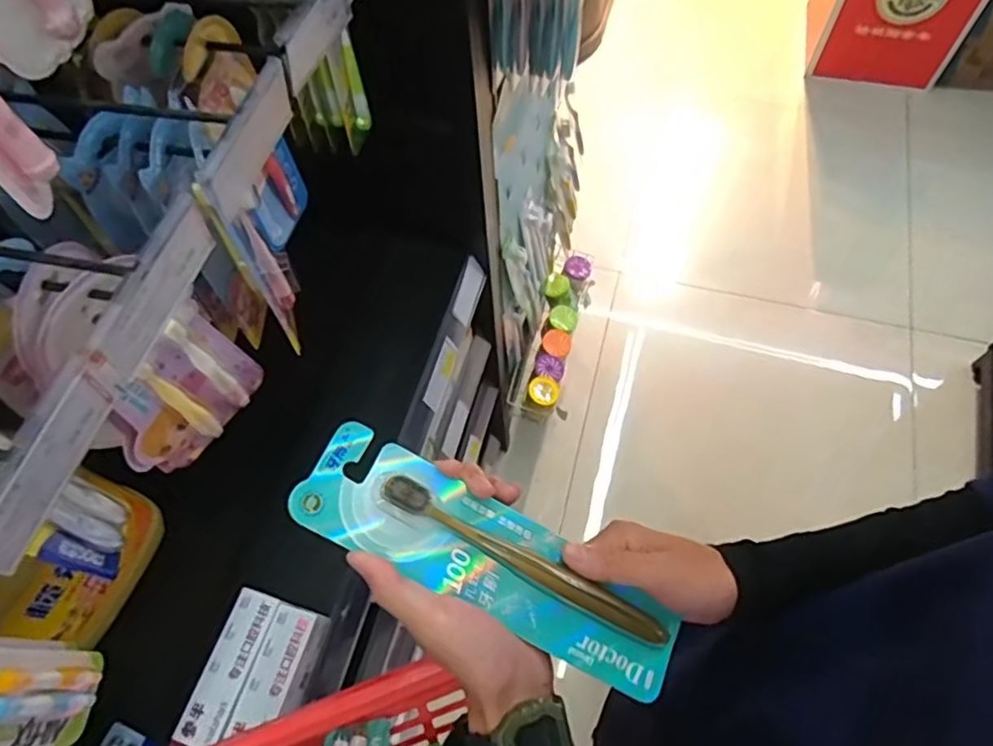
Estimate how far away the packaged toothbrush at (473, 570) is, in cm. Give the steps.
Opposite edges: (314, 466), (671, 652)
Physical size across the view ≈ 22.5 cm
Apparent size = sqrt((671 - 314)^2 + (652 - 466)^2) = 403 px
Focal length ≈ 640 px
Depth = focal length * physical size / apparent size = 640 * 22.5 / 403 = 35.7 cm
